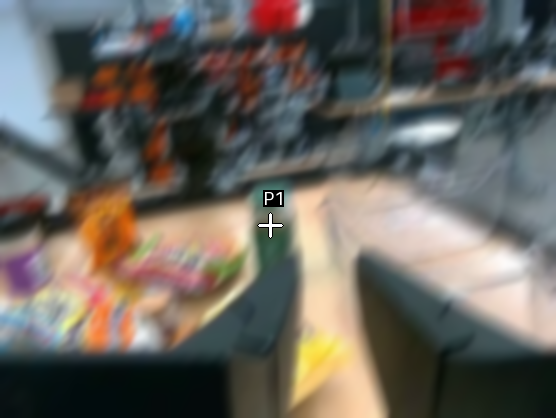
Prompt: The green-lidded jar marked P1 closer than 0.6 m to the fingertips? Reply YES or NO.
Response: YES.

